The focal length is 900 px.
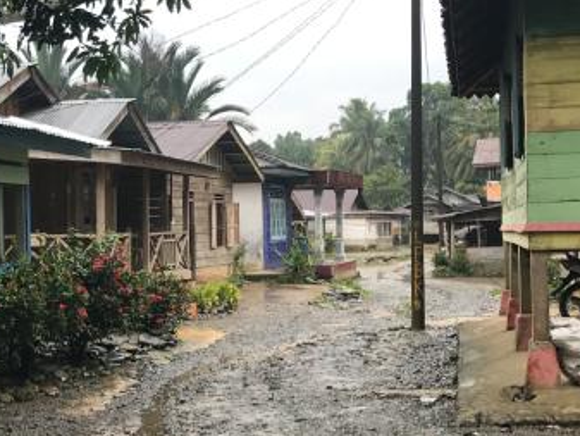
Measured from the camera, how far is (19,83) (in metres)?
21.1

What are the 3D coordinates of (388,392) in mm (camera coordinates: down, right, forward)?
(1837, 1023, 9581)

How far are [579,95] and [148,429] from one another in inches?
192

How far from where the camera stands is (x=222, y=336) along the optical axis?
15007mm

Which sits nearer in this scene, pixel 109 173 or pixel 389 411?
pixel 389 411

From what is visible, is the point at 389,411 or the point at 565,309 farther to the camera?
the point at 565,309

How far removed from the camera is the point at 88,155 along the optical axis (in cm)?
1481

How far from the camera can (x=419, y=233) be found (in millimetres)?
15913

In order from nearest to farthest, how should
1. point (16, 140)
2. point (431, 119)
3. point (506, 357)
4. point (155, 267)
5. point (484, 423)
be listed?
point (484, 423) → point (506, 357) → point (16, 140) → point (155, 267) → point (431, 119)

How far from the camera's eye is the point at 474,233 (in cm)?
4044

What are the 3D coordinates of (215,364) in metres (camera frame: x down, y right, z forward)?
(1.97, -1.01, 12.04)

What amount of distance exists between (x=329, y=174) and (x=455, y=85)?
553 inches

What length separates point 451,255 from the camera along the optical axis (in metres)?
31.8

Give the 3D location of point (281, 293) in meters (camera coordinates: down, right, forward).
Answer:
(1.97, -0.25, 23.38)

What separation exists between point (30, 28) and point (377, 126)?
70.4 metres

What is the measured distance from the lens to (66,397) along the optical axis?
9479mm

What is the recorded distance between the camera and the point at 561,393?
7.99 meters

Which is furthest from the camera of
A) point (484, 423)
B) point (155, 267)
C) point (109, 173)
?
point (109, 173)

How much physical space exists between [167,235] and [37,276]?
38.9 ft

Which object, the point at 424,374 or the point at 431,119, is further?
the point at 431,119

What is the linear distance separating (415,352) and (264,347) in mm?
2312

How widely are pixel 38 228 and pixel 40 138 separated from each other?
8757mm

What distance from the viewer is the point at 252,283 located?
26484 mm
